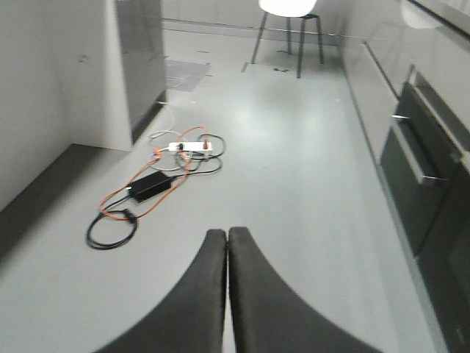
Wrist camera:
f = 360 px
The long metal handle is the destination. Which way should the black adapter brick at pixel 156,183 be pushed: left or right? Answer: Right.
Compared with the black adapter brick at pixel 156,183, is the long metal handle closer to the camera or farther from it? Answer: Closer.
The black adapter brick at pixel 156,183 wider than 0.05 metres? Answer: Yep.
